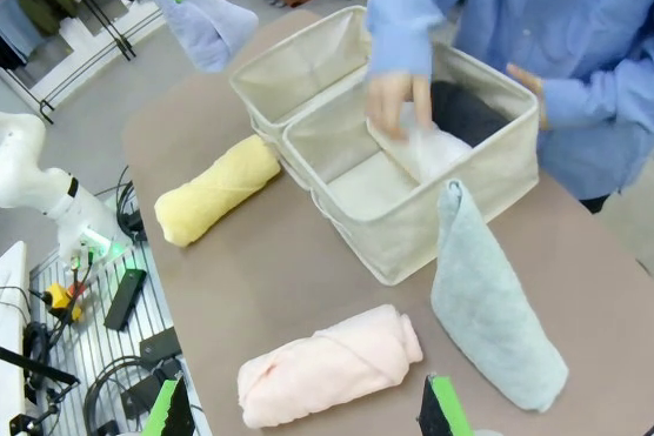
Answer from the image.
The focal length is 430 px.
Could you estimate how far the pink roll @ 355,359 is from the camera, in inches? The camera is 17.5 inches from the pink roll @ 355,359.
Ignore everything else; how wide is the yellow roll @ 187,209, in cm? The yellow roll @ 187,209: about 7.4 centimetres.
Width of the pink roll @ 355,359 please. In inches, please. It measures about 3.3 inches.
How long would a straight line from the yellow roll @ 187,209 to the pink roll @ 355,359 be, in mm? Straight line: 383 millimetres.
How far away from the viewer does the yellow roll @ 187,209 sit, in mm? It's roughly 671 millimetres from the lens.
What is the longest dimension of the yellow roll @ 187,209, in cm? I'd guess 21.8 centimetres.
